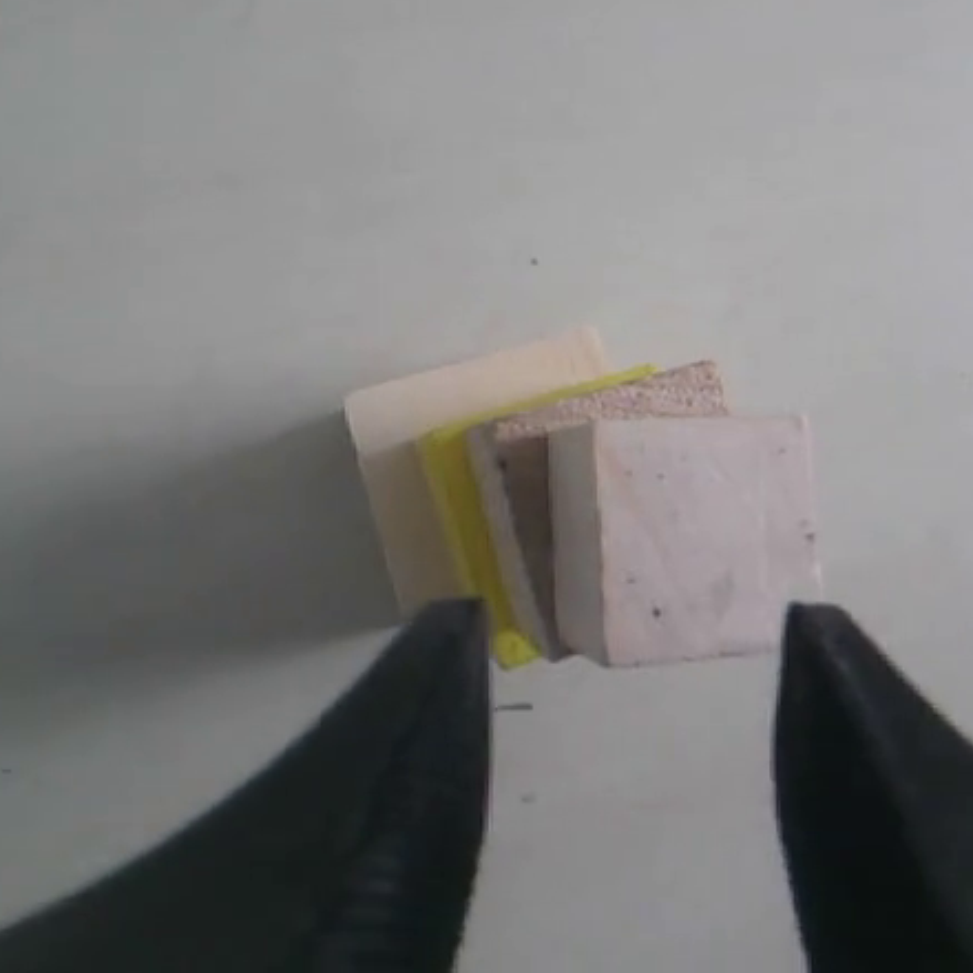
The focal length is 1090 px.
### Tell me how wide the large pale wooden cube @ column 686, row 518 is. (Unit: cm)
4.8 cm

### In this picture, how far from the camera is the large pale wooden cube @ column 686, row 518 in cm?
17.9 cm

